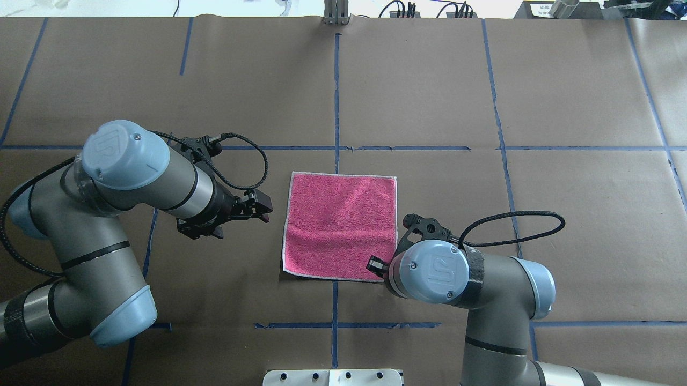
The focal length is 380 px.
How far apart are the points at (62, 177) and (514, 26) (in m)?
1.087
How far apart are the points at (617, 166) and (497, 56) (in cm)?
39.8
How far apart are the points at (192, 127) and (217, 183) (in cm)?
42.7
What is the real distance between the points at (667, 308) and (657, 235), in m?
0.157
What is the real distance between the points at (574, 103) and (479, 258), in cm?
68.7
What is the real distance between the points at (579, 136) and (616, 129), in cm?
9.9
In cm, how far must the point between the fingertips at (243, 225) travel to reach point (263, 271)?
14.3
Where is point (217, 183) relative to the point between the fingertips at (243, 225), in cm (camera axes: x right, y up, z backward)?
0.0, 7.6, 14.2
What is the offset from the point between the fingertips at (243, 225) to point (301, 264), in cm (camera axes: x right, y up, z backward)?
9.6, -8.9, -9.9
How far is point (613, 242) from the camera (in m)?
0.821
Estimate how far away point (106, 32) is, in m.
1.017
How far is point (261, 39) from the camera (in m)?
1.017
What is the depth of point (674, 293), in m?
0.788
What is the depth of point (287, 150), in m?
0.894
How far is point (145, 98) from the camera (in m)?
0.939
